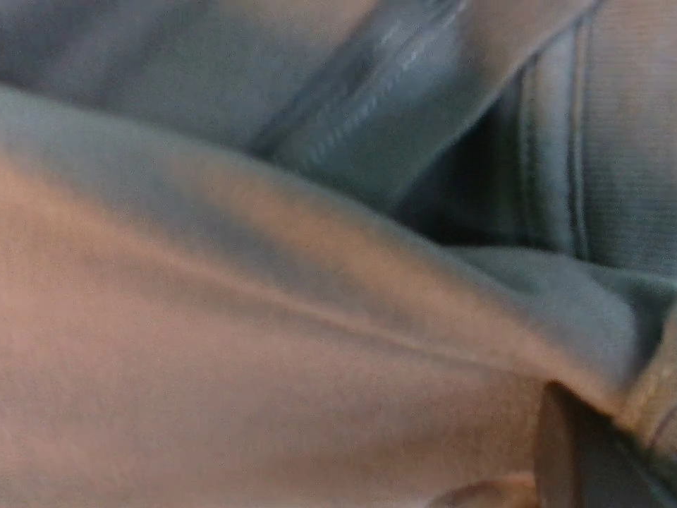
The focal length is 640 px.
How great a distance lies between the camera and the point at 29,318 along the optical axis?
13.3 cm

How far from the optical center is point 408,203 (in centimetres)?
12.8

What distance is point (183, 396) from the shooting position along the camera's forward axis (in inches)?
5.14

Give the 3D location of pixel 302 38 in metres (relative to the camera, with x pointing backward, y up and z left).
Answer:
(-0.124, 0.041, 0.007)

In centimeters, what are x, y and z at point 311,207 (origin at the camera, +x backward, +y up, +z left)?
(-11.8, 0.8, 0.5)

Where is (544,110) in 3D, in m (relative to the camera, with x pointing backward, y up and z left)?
(-0.120, 0.027, -0.039)

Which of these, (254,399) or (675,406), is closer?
(675,406)

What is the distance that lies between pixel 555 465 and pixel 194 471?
78 millimetres

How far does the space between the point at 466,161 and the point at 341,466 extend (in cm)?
6.7

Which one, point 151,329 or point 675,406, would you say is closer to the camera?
point 675,406

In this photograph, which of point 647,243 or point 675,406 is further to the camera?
point 647,243

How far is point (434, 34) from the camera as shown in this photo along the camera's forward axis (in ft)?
0.400

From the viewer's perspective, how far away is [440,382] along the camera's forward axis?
0.119m

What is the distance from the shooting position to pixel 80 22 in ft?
0.409

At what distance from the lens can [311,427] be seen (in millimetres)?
129

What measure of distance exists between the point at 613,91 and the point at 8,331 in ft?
0.421

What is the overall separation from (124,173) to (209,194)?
1.6 centimetres

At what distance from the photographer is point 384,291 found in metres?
0.115

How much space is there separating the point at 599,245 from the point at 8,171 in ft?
0.361

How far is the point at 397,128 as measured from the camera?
124 millimetres

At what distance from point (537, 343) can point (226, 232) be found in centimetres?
5.8
